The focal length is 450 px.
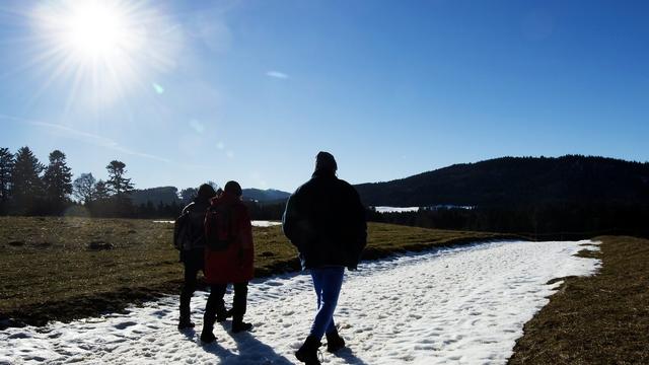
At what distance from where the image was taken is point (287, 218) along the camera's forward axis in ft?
22.9

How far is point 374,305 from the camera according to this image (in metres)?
11.3

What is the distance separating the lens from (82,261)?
2236 centimetres

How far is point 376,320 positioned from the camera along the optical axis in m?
9.53

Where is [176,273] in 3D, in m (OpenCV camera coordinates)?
(-5.53, 3.40, 16.97)

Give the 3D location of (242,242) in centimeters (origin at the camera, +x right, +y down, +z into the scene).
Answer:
(-153, 113, 848)

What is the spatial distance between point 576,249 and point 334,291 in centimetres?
2654

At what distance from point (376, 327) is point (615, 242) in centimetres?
2903

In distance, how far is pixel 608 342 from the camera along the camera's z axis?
252 inches

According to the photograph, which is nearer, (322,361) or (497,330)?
(322,361)

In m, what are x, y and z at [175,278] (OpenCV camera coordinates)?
(-5.03, 3.24, 15.32)

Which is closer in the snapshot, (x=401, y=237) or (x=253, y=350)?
(x=253, y=350)

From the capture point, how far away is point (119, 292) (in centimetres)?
1246

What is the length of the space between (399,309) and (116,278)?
33.5 feet

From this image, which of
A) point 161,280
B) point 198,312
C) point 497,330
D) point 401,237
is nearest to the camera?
point 497,330

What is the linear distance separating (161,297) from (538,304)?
9.93 meters

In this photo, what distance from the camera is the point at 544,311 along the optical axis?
9.29 meters

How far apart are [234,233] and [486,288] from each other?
838 cm

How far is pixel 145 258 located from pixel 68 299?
12657 millimetres

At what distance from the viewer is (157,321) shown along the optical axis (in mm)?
10195

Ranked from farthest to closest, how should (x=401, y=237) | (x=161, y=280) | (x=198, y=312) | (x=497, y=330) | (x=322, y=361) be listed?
1. (x=401, y=237)
2. (x=161, y=280)
3. (x=198, y=312)
4. (x=497, y=330)
5. (x=322, y=361)

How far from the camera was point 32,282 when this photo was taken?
15648 millimetres

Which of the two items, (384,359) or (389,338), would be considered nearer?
(384,359)
